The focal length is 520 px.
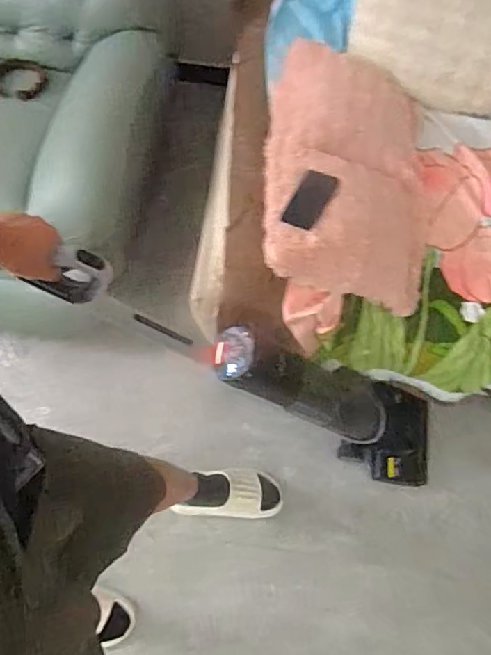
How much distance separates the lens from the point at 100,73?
5.003ft

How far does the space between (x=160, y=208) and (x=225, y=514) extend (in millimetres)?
1058

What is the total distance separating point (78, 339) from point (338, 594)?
3.372 feet

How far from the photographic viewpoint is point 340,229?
1.175 meters

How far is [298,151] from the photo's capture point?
1.294 m

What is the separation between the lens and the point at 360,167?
4.206 feet

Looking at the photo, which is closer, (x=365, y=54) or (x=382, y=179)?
(x=382, y=179)

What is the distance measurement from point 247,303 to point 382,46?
82.4 cm

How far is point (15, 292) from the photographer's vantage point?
1.524 meters

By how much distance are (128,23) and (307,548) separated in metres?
1.520

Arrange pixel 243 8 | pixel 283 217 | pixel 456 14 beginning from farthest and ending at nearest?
pixel 243 8
pixel 456 14
pixel 283 217

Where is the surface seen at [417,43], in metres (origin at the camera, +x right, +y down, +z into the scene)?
(0.463, -0.764, 1.407)

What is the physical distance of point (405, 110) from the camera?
143.4 cm

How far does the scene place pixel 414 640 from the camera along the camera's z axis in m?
1.329

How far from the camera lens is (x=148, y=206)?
6.088 ft

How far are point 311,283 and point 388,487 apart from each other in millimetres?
662

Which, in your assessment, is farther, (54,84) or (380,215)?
(54,84)

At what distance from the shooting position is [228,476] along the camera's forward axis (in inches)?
56.89

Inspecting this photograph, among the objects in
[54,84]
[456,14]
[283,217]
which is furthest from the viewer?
[54,84]

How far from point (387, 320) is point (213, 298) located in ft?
1.410

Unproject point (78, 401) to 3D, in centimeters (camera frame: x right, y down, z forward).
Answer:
(-50.4, 22.4, 158.1)

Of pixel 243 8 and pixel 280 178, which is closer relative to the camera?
pixel 280 178

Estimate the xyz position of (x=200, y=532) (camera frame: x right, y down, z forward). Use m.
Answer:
(-0.123, 0.560, 1.431)
